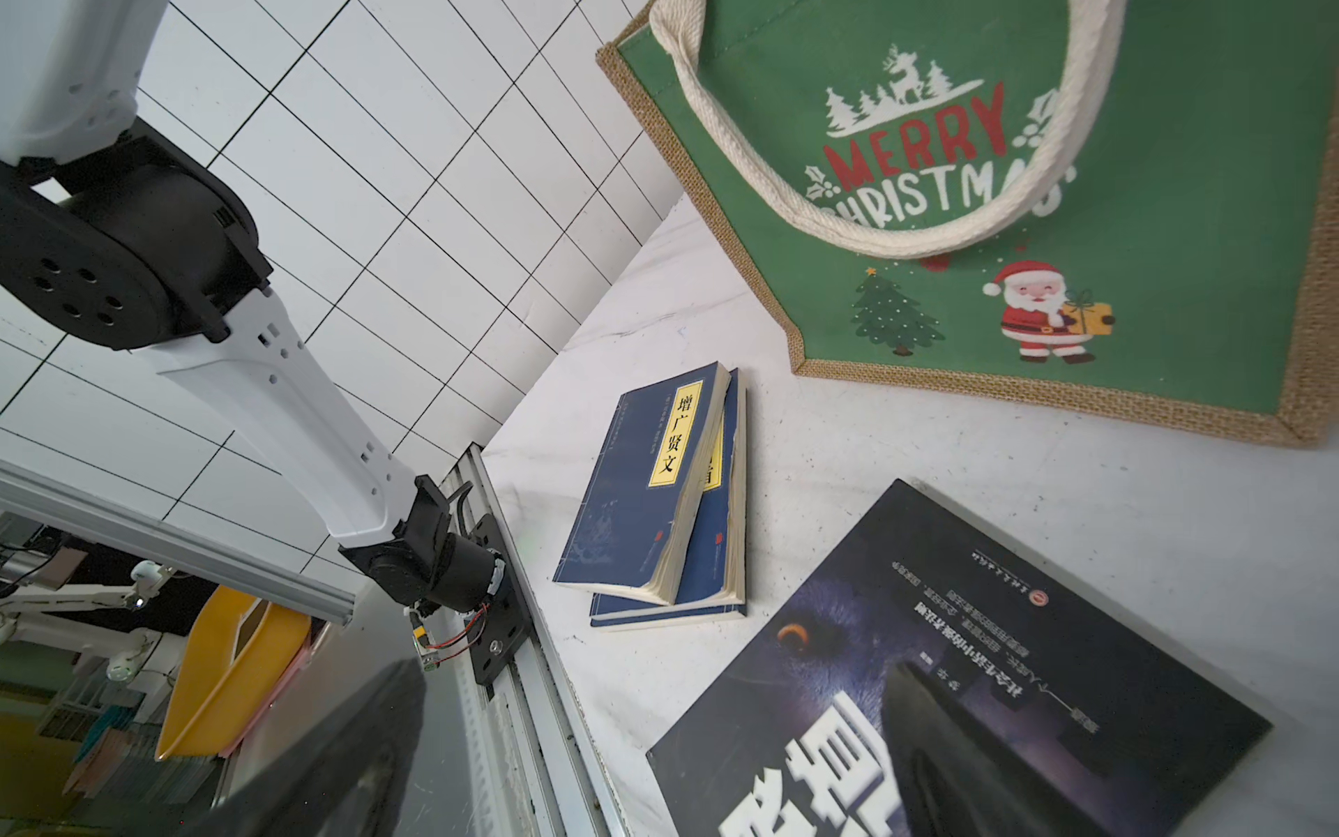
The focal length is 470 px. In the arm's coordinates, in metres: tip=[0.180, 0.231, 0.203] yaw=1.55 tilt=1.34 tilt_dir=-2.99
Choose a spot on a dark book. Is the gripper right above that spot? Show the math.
Dark book: pixel (936, 699)
Where the gripper would land: (921, 830)
Offset right in the image: about 0.047 m
Offset up in the image: about -0.006 m, after correcting for the viewing angle (in raw pixels, the point is above the landing spot)
Image right, in the arm's axes = (cos(yaw), sin(yaw)) = (cos(1.55), sin(1.55)) = (0.021, 1.000)
Image up, in the arm's axes = (-sin(yaw), cos(yaw)) = (-1.000, 0.021)
Move = offset right * image right + offset up * image up = 0.047 * (0.021, 1.000) + (-0.006) * (-1.000, 0.021) = (0.007, 0.047) m
New position = tip + move = (0.180, 0.231) + (0.007, 0.047) = (0.187, 0.278) m
Length of the move = sqrt(0.007^2 + 0.047^2) = 0.048 m
Lined up (within 0.02 m)? 0.048 >= 0.02, so no
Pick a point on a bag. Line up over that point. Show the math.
Bag: pixel (1146, 236)
Where the gripper would land: (921, 830)
Offset right in the image: about 0.162 m
Offset up in the image: about 0.133 m
Image right, in the arm's axes = (cos(yaw), sin(yaw)) = (cos(1.55), sin(1.55)) = (0.021, 1.000)
Image up, in the arm's axes = (-sin(yaw), cos(yaw)) = (-1.000, 0.021)
Move = offset right * image right + offset up * image up = 0.162 * (0.021, 1.000) + 0.133 * (-1.000, 0.021) = (-0.130, 0.165) m
New position = tip + move = (0.180, 0.231) + (-0.130, 0.165) = (0.050, 0.396) m
Length of the move = sqrt((-0.130)^2 + 0.165^2) = 0.210 m
Lined up already (within 0.02 m)? 0.210 >= 0.02, so no
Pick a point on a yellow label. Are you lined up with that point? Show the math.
Yellow label: pixel (685, 396)
Where the gripper would land: (921, 830)
Offset right in the image: about -0.074 m
Offset up in the image: about 0.272 m
Image right, in the arm's axes = (cos(yaw), sin(yaw)) = (cos(1.55), sin(1.55)) = (0.021, 1.000)
Image up, in the arm's axes = (-sin(yaw), cos(yaw)) = (-1.000, 0.021)
Move = offset right * image right + offset up * image up = -0.074 * (0.021, 1.000) + 0.272 * (-1.000, 0.021) = (-0.274, -0.068) m
New position = tip + move = (0.180, 0.231) + (-0.274, -0.068) = (-0.094, 0.163) m
Length of the move = sqrt((-0.274)^2 + (-0.068)^2) = 0.282 m
Lined up (within 0.02 m)? 0.282 >= 0.02, so no
